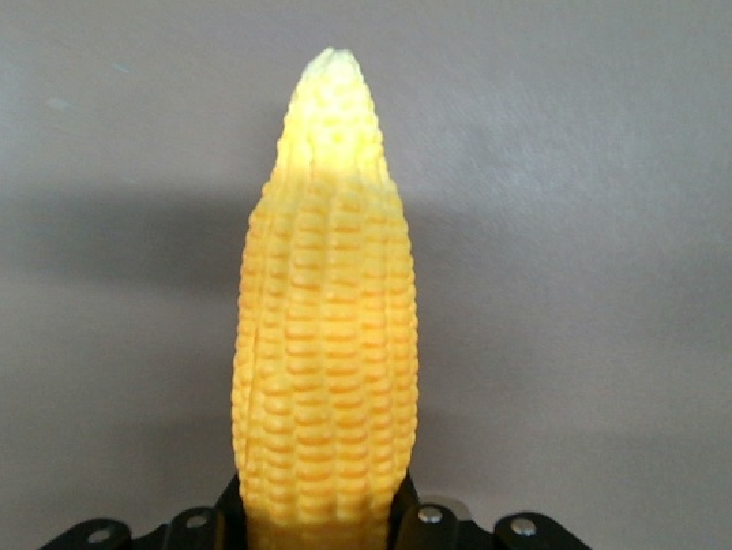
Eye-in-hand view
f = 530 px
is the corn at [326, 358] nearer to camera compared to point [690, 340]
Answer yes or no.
Yes.

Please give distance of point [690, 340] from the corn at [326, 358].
134 mm.

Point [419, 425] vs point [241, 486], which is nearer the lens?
Point [241, 486].

